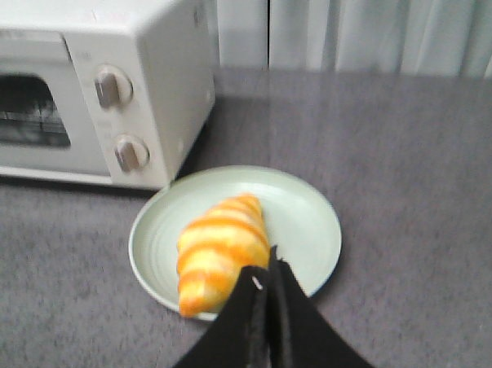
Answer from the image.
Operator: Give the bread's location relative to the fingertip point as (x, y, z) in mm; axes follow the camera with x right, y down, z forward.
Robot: -30, 13, 215
